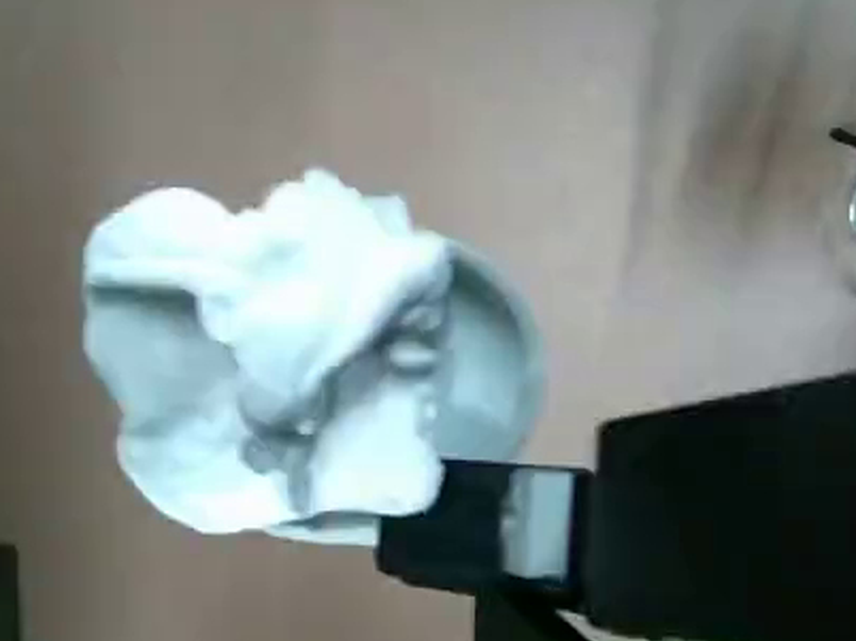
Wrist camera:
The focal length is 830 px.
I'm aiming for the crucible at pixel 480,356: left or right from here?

Relative to the end effector, the crucible at pixel 480,356 falls on the right.

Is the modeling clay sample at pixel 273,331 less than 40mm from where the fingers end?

Nope.

